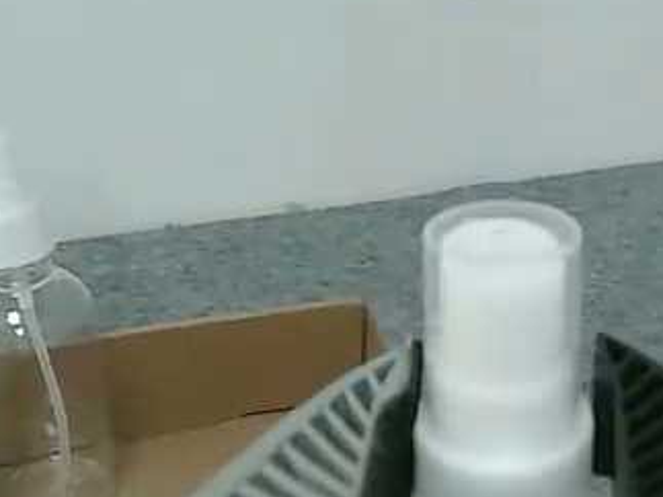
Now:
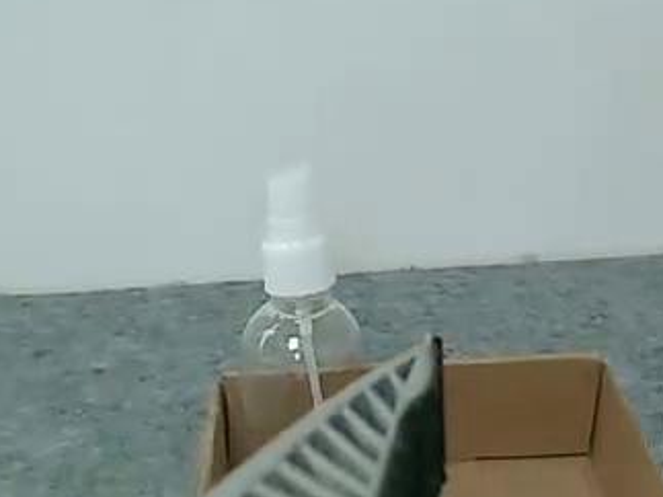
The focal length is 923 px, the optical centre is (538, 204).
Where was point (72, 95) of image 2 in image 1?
out of view
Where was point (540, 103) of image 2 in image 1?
[292, 47]
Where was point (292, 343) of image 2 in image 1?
[12, 319]
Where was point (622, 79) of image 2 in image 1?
[377, 19]
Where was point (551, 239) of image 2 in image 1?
[317, 186]
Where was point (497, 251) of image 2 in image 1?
[260, 202]
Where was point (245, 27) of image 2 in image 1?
out of view
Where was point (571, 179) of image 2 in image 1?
[333, 124]
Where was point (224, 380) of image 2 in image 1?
out of view
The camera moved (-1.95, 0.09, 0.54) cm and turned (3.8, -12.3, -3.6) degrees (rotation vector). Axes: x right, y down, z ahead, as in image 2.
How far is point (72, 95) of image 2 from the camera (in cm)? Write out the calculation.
In image 1: out of view, so can't triangulate
Estimated depth ≈ 43.3 cm
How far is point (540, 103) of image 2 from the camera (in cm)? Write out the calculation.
In image 1: (292, 47)
Lens distortion: small
With the camera's turn undone = (292, 47) rotated by (-3.8, 12.3, 3.6) degrees = (505, 105)
Disparity in x = 505 - 540 = -35 px
Pixels from centre = 505 - 538 = -33 px
Depth = (focal length * move right - pixels from centre * move ahead) / disparity = (923 * (-1.95) - (-33) * 0.54) / (-35) = (-1799.85 - (-17.82)) / (-35) = -1782.03 / (-35) = 50.9 cm
